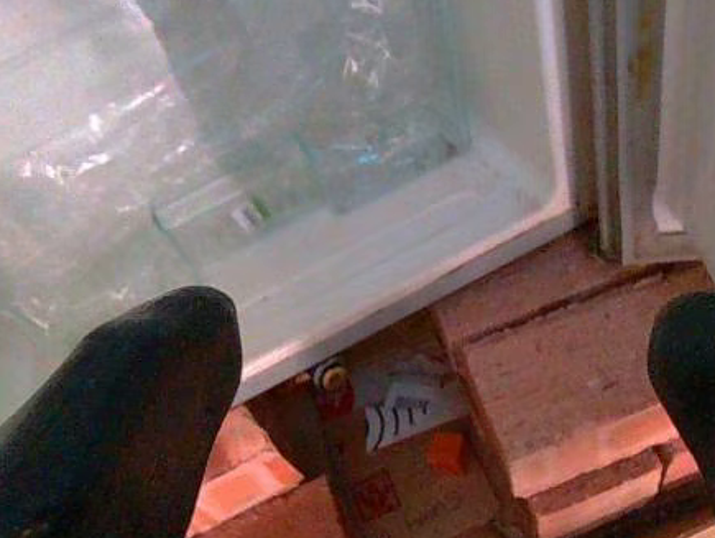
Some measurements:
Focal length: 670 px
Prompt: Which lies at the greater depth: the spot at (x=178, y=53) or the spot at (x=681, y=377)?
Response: spot at (x=178, y=53)

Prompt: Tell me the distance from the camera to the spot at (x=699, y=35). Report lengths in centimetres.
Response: 25.9

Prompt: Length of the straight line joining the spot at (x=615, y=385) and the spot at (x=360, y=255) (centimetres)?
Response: 18.6

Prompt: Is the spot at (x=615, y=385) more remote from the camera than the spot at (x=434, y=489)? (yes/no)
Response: no

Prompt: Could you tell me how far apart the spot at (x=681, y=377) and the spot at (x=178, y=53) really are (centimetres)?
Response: 36.5

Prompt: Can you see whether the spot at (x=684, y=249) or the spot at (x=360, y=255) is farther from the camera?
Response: spot at (x=360, y=255)

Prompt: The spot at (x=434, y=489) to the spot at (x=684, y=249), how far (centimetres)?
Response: 30.9

